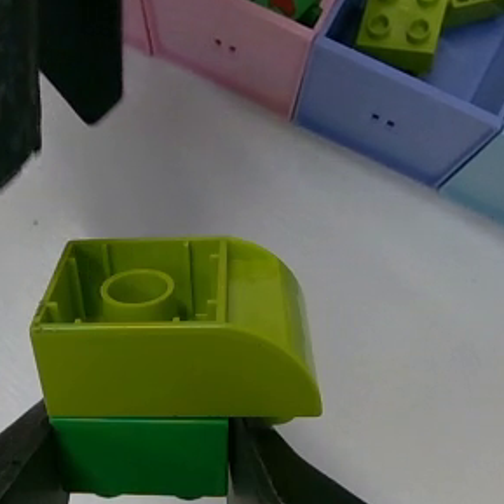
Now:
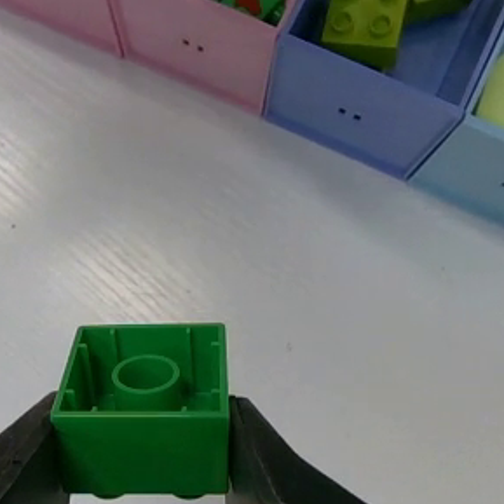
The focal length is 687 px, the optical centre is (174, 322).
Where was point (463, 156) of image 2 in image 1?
[498, 166]
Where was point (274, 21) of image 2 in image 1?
[310, 23]
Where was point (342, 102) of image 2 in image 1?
[376, 107]
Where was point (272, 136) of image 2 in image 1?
[302, 140]
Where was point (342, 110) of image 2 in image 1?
[375, 116]
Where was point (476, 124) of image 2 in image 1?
out of view
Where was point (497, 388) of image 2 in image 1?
out of view
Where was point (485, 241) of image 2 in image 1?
out of view
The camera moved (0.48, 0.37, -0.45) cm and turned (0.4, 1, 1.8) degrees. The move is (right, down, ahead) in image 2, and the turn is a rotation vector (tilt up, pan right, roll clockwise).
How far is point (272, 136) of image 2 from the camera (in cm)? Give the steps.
Match in image 1: (302, 140)
Lens distortion: small
Without the rotation = (302, 140) rotated by (-0.4, -1, -1.8) degrees = (284, 142)
Disparity in x = 284 - 272 = 12 px
Pixels from centre = 284 - 174 = 110 px
Depth = (focal length * move right - pixels from centre * move ahead) / disparity = (687 * 0.48 - 110 * (-0.45)) / 12 = (329.76 - (-49.5)) / 12 = 379.26 / 12 = 31.6 cm
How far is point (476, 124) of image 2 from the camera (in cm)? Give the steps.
Match in image 1: out of view, so can't triangulate
Depth by eye ≈ 24.6 cm
